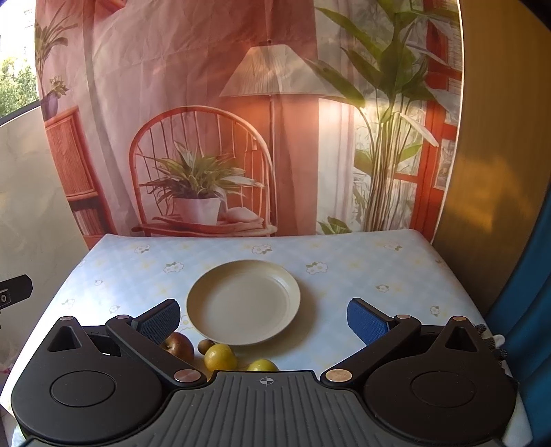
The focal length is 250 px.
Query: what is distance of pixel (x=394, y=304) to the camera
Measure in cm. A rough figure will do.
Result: 41
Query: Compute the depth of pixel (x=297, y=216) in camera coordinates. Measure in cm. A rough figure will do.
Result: 70
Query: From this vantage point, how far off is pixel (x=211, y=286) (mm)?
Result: 475
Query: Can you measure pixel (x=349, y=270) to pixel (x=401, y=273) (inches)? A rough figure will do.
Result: 4
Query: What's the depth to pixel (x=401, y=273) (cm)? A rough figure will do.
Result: 47
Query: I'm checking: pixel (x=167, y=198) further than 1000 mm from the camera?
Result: no
